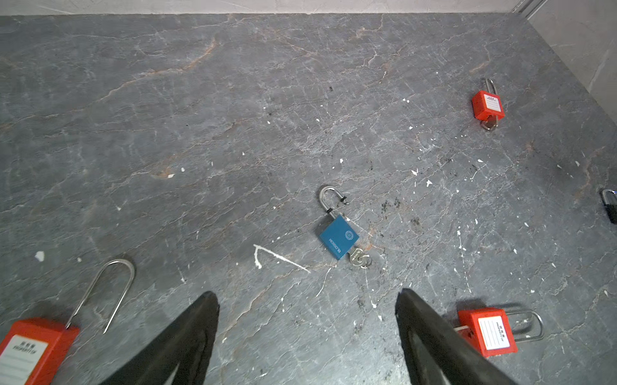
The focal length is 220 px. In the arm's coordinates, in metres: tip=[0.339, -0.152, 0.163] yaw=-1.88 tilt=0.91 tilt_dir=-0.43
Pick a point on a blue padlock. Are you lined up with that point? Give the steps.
Blue padlock: pixel (339, 237)
Where the gripper would land, going straight down: (284, 298)
Gap right in the picture ≈ 0.060 m
Gap up in the picture ≈ 0.058 m
Picture right, in the arm's axes = (cos(yaw), sin(yaw)) = (cos(-1.88), sin(-1.88)) = (-0.304, -0.953)
Picture up, in the arm's axes = (-sin(yaw), cos(yaw)) = (0.953, -0.304)
Move = gap right × picture right + gap up × picture up = 0.060 × (-0.304, -0.953) + 0.058 × (0.953, -0.304) = (0.037, -0.075) m
New position = tip + move = (0.339, -0.152) + (0.037, -0.075) = (0.376, -0.227) m
Distance to move = √(0.037² + (-0.075)²) = 0.084 m
Lined up (within 0.02 m)? 0.084 ≥ 0.02, so no
